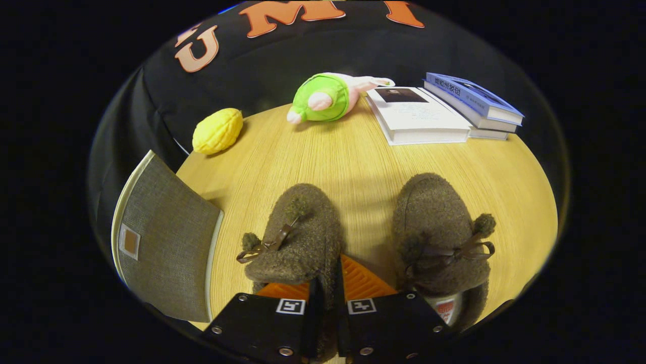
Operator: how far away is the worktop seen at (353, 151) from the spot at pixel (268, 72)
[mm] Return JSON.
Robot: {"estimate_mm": 530}
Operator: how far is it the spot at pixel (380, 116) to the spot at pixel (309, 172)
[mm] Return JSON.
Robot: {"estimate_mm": 185}
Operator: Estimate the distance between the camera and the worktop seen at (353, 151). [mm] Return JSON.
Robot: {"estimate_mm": 271}
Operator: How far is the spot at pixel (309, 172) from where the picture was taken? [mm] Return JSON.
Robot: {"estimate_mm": 266}
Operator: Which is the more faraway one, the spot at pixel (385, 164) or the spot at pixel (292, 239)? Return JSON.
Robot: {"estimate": "spot at pixel (385, 164)"}
